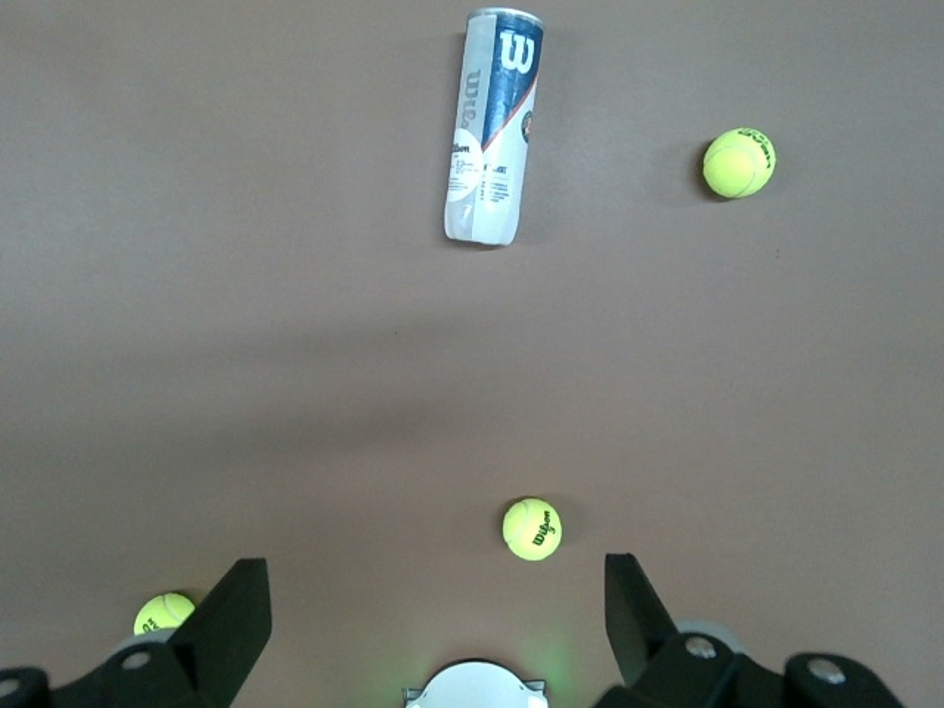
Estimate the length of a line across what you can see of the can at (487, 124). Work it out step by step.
True size ~ 7.1 cm
Edges: (456, 121), (529, 130)
Apparent size = sqrt((529 - 456)**2 + (130 - 121)**2) = 74 px
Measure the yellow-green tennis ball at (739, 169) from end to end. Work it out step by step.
True size ~ 6.5 cm
Edges: (739, 129), (739, 196)
Apparent size = 196 - 129 = 67 px
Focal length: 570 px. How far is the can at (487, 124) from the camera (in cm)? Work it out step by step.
Depth = focal length * true size / apparent size = 570 * 7.1 / 74 = 54.7 cm
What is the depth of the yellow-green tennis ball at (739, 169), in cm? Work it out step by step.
Depth = focal length * true size / apparent size = 570 * 6.5 / 67 = 55.3 cm
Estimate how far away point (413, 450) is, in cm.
67.5
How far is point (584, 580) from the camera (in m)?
0.713
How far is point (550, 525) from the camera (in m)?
0.644
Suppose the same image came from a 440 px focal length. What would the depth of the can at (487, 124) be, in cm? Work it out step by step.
Depth = focal length * true size / apparent size = 440 * 7.1 / 74 = 42.2 cm
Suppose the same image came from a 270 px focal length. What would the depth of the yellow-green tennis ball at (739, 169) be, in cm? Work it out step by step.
Depth = focal length * true size / apparent size = 270 * 6.5 / 67 = 26.2 cm
